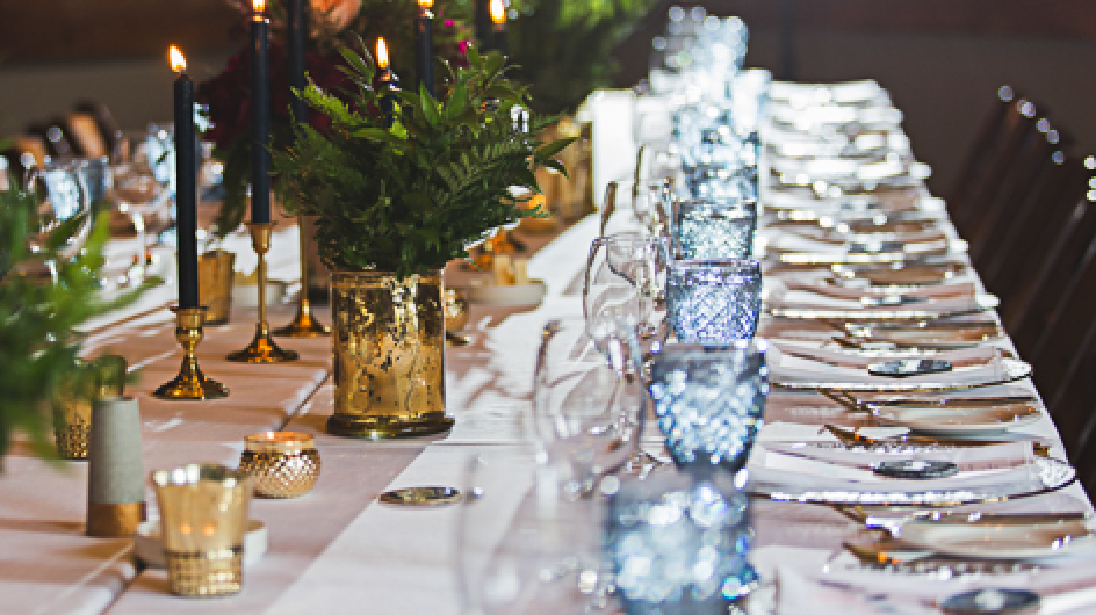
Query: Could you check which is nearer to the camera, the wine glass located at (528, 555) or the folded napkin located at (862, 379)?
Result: the wine glass
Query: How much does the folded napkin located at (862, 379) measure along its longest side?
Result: approx. 0.28 m
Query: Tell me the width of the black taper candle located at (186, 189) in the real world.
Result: approx. 0.02 m
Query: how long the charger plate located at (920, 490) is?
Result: approx. 0.32 m
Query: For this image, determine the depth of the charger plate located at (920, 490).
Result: approx. 2.41 m
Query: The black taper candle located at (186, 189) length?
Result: approx. 0.29 m
